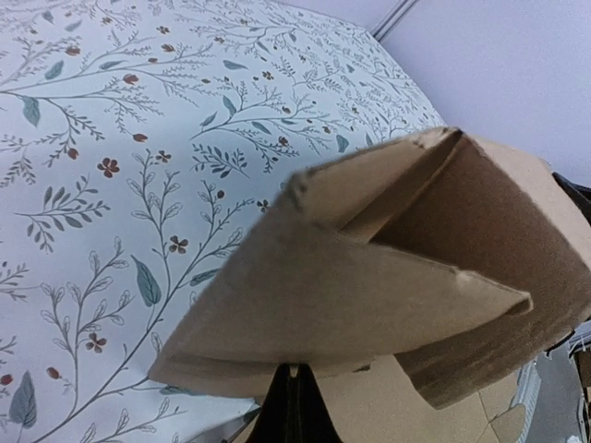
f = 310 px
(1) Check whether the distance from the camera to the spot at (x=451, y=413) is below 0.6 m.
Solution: Yes
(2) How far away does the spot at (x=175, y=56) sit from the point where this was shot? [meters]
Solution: 0.295
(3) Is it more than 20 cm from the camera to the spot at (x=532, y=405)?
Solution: Yes
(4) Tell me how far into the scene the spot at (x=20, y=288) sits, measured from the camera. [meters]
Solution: 0.136
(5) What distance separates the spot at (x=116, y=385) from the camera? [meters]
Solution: 0.144
